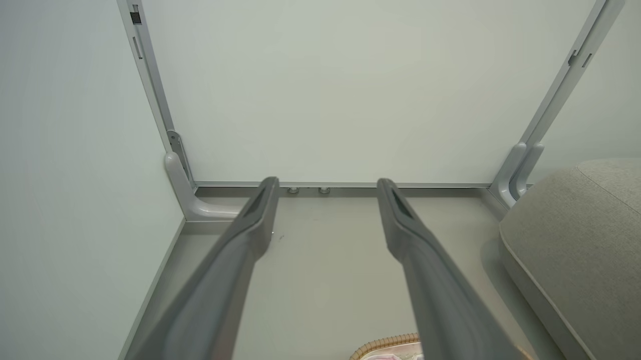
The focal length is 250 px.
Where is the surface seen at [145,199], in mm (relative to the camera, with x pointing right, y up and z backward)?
(-311, -48, -427)

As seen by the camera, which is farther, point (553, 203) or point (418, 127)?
point (418, 127)

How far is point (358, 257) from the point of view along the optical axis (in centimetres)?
63.3

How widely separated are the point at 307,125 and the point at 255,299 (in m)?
0.42

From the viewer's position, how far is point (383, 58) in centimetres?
53.7

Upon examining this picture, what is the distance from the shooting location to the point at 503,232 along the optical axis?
567 mm

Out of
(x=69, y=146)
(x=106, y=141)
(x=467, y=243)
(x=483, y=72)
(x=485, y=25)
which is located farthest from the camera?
(x=467, y=243)

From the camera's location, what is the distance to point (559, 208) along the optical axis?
441 millimetres

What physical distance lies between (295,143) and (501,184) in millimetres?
670

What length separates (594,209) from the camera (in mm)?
392

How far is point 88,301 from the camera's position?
301 millimetres

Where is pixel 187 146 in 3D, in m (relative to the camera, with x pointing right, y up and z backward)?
(-0.341, 0.068, -0.621)

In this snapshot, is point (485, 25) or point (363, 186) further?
point (363, 186)

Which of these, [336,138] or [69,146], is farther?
[336,138]

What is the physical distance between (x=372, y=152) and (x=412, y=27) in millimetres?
310

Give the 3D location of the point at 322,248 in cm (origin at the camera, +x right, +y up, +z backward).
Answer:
(0.5, -20.0, -64.7)

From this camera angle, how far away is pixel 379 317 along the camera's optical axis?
51.8 cm

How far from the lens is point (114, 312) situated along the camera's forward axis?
349 millimetres

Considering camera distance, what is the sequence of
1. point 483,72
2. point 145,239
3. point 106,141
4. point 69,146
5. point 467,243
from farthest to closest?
point 467,243 → point 483,72 → point 145,239 → point 106,141 → point 69,146

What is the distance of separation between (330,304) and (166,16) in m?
0.67

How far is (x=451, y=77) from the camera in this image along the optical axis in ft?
1.89

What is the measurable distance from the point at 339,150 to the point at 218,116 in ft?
1.04

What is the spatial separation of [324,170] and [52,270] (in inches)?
22.11
